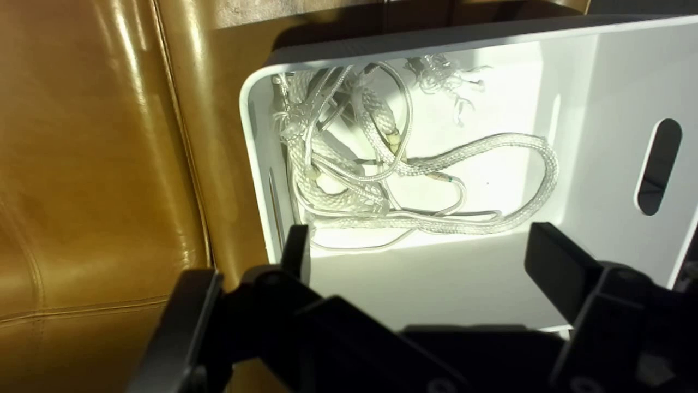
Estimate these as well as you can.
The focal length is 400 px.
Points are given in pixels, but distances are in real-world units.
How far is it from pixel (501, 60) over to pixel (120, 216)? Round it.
45 cm
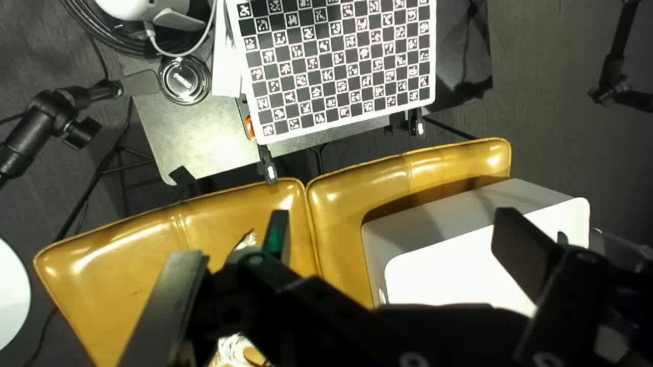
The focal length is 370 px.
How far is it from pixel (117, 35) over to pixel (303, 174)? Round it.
95 cm
